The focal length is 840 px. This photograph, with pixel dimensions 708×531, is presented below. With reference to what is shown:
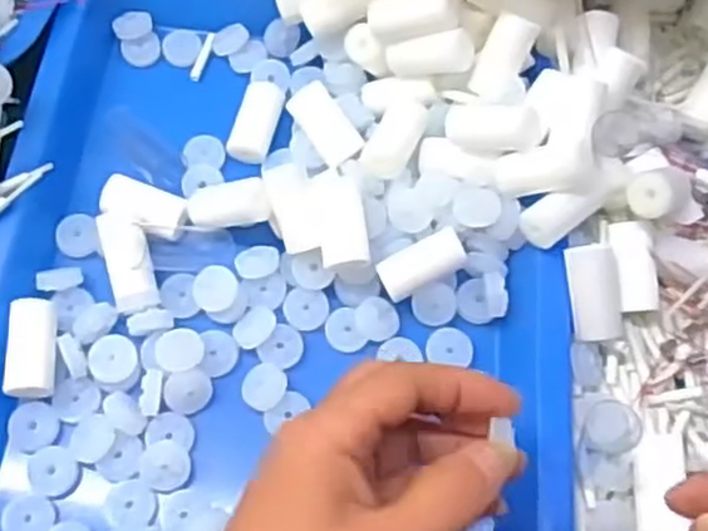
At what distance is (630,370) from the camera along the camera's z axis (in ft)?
1.26

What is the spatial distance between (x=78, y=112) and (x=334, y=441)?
0.26 meters

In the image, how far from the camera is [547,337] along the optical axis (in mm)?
371

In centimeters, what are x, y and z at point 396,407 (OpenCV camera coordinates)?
(1.3, 4.6, 27.7)

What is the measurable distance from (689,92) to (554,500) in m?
0.22

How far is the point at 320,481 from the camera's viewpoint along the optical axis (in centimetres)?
25.6

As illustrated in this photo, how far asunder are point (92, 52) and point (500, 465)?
12.09 inches

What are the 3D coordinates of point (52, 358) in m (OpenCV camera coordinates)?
(-0.132, 0.040, 0.365)

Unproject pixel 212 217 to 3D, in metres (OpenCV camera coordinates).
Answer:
(-0.067, -0.023, 0.398)

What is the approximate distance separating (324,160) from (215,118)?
0.240 ft

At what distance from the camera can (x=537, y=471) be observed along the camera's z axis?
349mm

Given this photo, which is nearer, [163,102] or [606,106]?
[606,106]

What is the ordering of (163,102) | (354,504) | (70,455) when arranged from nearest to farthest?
(354,504), (70,455), (163,102)

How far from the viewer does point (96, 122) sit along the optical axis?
17.09 inches

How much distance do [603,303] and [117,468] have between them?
223 mm

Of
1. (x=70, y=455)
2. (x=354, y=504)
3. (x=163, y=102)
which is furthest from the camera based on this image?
(x=163, y=102)

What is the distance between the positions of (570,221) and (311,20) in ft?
0.52

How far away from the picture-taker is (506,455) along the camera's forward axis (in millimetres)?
285

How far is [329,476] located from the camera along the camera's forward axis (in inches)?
10.11

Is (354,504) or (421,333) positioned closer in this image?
(354,504)

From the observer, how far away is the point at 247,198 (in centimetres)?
38.6

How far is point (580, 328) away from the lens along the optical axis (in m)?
0.38
